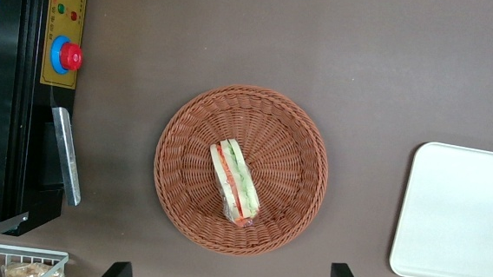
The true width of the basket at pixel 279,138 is 29.0 centimetres.
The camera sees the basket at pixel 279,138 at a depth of 60.1 centimetres.
